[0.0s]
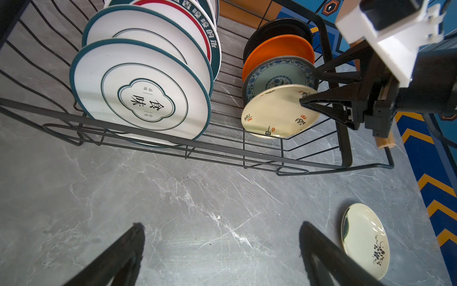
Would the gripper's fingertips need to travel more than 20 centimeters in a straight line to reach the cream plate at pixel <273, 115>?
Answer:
yes
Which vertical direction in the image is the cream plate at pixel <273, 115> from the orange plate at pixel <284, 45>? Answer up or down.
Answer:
down
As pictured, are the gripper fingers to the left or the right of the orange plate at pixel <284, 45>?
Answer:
left
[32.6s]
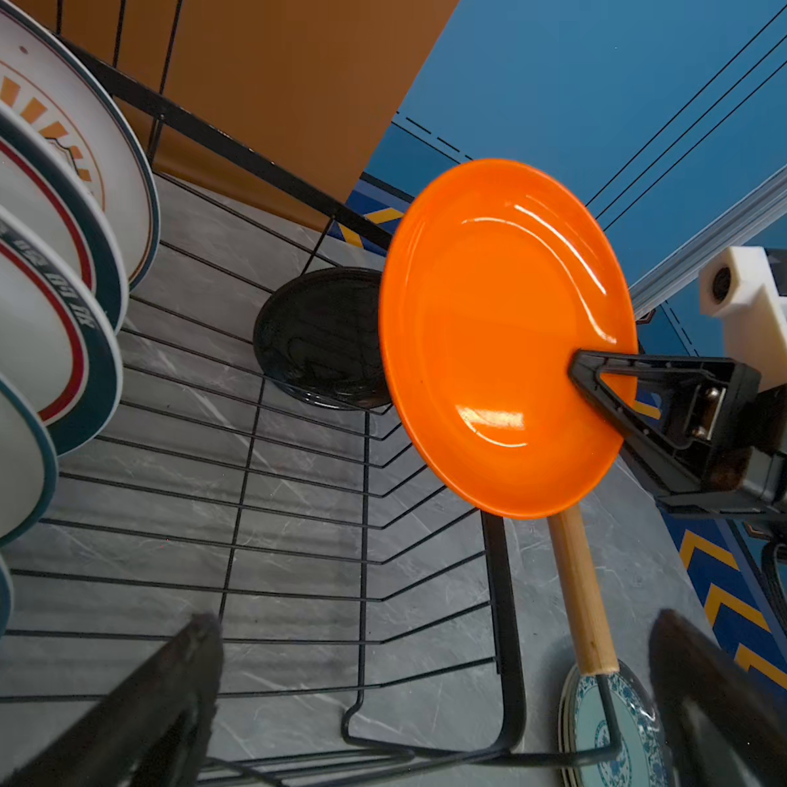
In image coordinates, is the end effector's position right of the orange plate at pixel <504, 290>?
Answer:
no
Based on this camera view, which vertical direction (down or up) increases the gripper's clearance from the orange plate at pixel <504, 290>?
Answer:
down
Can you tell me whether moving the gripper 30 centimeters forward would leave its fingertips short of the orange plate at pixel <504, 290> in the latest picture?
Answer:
no
